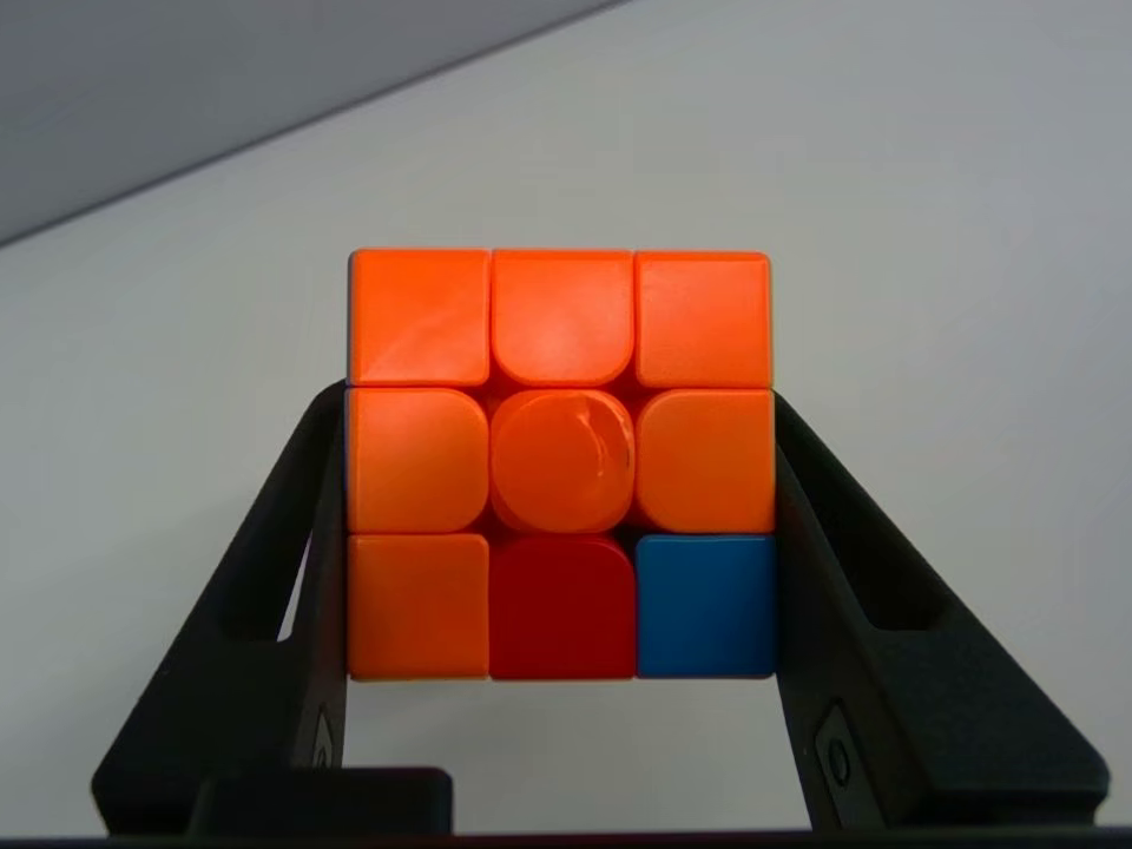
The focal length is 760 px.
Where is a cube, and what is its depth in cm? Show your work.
Location: (704, 576)
Endpoints: (705, 537), (705, 676)
Span in the image = 676 − 537 = 139 px
True span ≈ 1.9 cm
Depth = focal length × true span / span in the image = 760 × 1.9 / 139 = 10.4 cm
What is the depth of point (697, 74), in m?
0.257
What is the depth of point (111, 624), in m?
0.215
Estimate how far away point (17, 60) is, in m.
0.173
